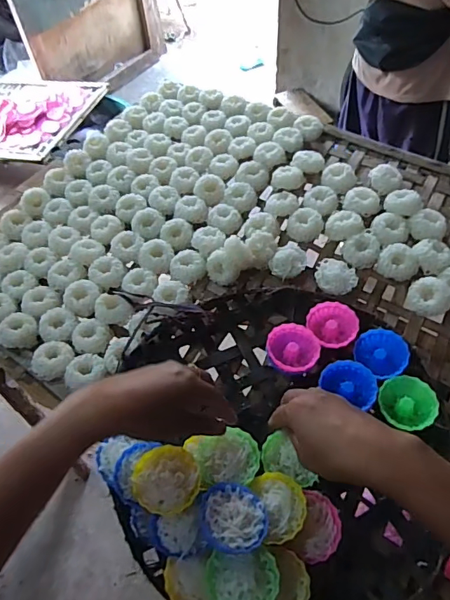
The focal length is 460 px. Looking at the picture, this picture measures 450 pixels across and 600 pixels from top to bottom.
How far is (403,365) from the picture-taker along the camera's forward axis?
526 millimetres

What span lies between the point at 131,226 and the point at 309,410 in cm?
43.6

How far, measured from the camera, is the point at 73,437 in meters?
0.35

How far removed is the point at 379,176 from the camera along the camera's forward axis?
0.69m

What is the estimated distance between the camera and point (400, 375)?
52.1cm

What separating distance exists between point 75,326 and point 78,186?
10.96 inches

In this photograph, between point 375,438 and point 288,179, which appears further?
point 288,179

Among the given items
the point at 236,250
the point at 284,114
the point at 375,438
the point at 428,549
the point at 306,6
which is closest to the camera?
the point at 375,438

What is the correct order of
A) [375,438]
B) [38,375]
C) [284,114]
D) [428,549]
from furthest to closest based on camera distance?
[284,114] → [38,375] → [428,549] → [375,438]

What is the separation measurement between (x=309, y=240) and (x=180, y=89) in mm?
460

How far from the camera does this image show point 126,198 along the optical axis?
73.4 cm

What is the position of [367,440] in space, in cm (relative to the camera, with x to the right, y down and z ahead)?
(11.2, 11.0, 35.8)

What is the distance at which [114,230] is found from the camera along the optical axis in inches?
27.45

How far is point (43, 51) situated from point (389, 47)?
1958 millimetres

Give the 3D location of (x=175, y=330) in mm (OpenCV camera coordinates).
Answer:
(-65, 40, 602)

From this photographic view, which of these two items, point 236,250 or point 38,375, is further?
point 236,250

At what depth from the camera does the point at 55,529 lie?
1383mm

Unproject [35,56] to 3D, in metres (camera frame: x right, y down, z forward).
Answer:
(-0.981, -1.262, 2.373)

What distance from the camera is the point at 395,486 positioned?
13.61 inches

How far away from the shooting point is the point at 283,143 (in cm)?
76.3

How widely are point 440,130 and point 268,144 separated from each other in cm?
77.7

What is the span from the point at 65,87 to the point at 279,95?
1134mm
